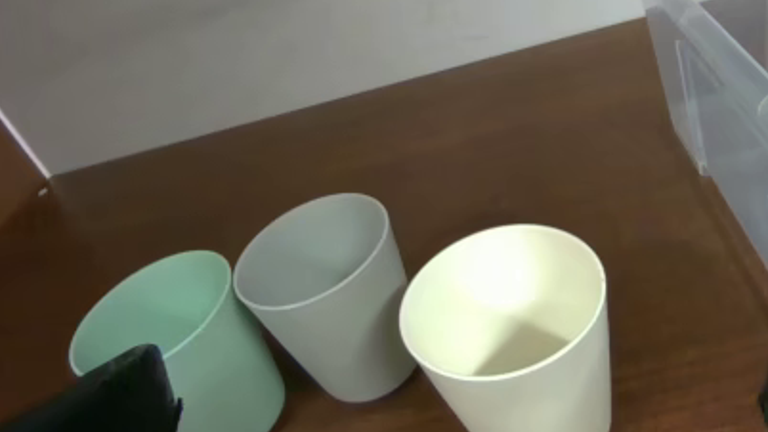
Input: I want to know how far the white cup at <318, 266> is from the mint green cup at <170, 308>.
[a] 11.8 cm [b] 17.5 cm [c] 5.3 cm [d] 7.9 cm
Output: [d]
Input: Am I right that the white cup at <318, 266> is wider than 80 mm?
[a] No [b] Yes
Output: [a]
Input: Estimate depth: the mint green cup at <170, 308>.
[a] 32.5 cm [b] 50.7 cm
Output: [a]
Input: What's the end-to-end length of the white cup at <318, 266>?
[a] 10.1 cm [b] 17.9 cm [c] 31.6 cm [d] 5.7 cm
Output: [a]
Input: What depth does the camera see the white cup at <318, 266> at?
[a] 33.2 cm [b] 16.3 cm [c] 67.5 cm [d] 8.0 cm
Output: [a]
